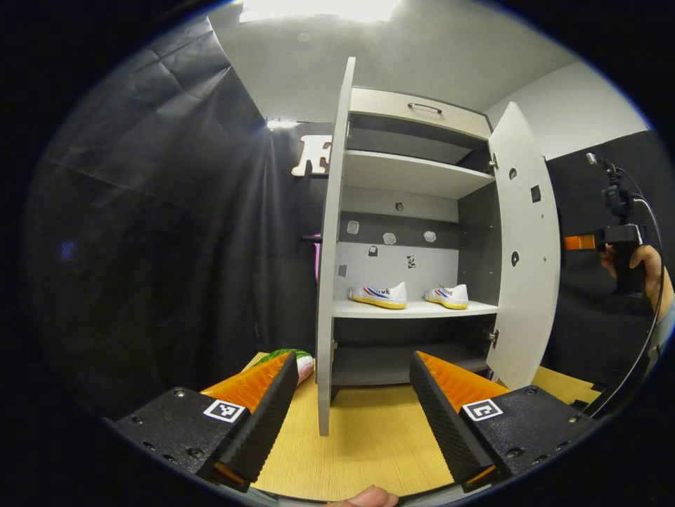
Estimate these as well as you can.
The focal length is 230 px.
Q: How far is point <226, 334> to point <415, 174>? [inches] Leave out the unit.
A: 39.9
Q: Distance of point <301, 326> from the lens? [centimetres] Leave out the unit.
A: 109.5
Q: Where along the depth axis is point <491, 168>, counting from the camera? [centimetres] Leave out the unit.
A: 55.8
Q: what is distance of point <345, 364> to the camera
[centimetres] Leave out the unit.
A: 55.4
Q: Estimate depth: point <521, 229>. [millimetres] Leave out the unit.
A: 437
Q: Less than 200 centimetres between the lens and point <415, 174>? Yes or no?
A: Yes
